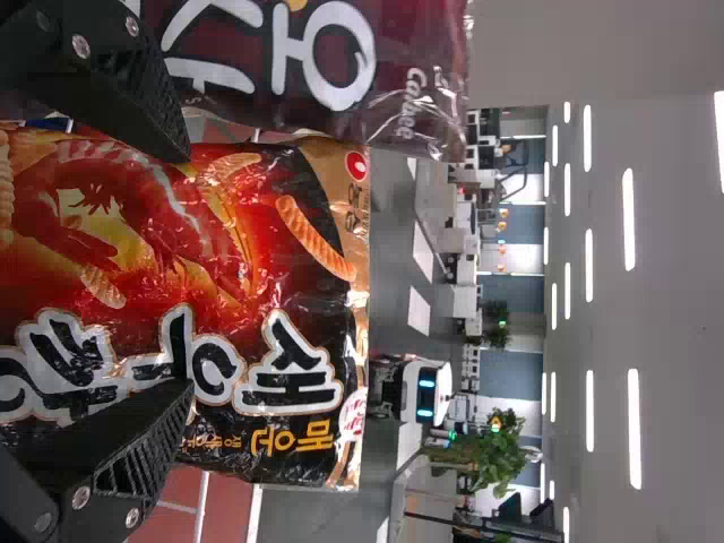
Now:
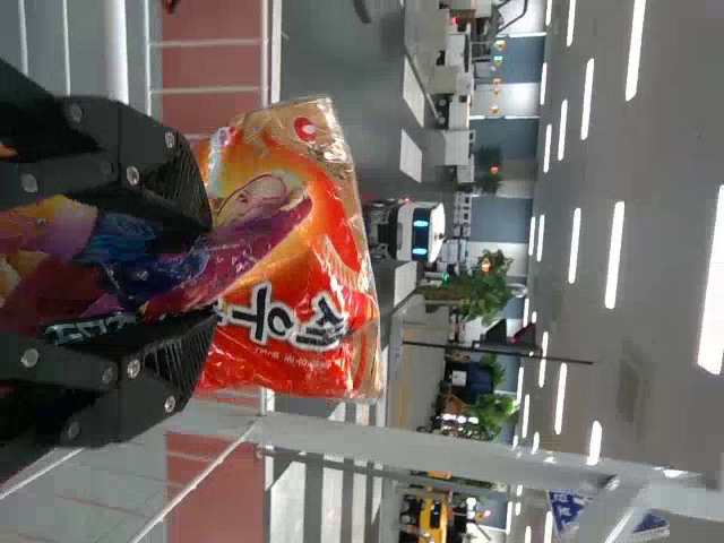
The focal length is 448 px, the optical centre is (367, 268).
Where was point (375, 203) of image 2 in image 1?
[381, 358]
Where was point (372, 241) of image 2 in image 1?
[376, 398]
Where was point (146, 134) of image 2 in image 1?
moved
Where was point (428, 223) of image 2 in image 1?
[434, 384]
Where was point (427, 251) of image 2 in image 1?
[432, 413]
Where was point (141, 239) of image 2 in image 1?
out of view
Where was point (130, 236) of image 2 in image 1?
out of view
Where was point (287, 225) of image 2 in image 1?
out of view
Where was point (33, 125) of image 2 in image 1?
out of view
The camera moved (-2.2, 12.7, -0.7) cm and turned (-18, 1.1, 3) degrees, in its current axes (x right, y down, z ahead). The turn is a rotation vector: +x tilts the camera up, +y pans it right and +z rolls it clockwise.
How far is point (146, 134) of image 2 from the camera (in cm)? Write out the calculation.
Same point in image 1: it moved, so can't triangulate
Depth ≈ 12.9 cm
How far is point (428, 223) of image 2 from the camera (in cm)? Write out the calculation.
Same point in image 1: (434, 384)
Lens distortion: small
Without the rotation = (434, 384) rotated by (18, -1.1, -3) degrees = (426, 237)
Disparity in y = 237 − 223 = 14 px
Pixels from centre = 237 − 268 = -31 px
Depth = (focal length × move down − pixels from centre × move ahead) ÷ disparity = (448 × 12.7 − (-31) × (-0.7)) ÷ 14 = (5689.6 − 21.7) ÷ 14 = 5667.9 ÷ 14 = 404.8 cm
